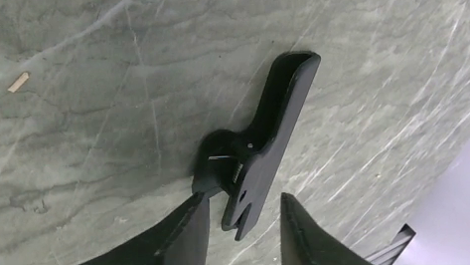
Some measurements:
Estimate the distance between the fingertips and the black clip.
A) 1.4 centimeters
B) 2.8 centimeters
A)
